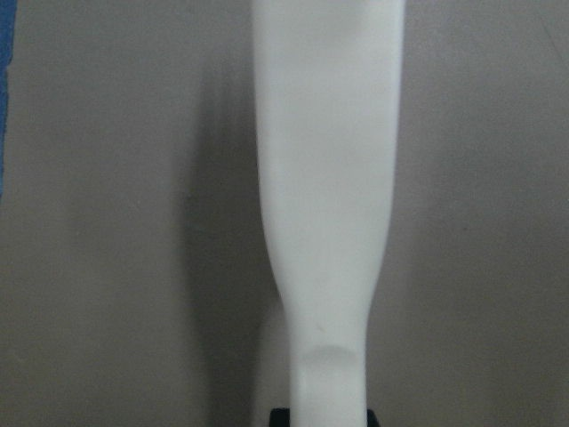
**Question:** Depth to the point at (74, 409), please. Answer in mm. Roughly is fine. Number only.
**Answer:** 235

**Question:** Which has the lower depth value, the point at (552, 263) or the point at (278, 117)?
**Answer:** point at (278, 117)

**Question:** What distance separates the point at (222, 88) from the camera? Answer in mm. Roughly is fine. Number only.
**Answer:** 233

